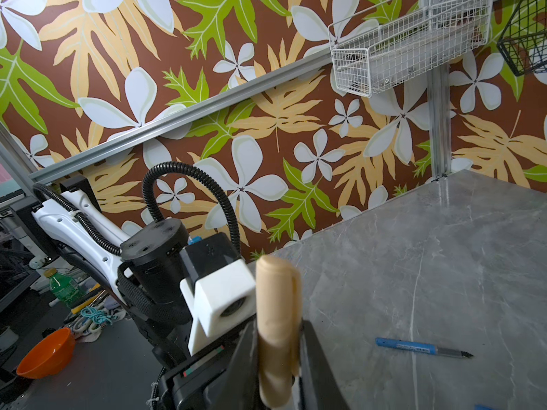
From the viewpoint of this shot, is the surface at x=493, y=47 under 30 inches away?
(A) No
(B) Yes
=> B
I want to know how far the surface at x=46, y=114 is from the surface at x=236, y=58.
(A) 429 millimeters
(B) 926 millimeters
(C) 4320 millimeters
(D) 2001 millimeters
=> A
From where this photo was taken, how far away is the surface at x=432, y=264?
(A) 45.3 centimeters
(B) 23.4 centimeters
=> A
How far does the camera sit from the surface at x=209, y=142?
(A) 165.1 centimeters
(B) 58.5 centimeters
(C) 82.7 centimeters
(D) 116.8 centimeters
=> B
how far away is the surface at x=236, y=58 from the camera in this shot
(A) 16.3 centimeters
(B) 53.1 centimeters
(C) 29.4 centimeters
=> B
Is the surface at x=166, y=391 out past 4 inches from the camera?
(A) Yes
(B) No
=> A
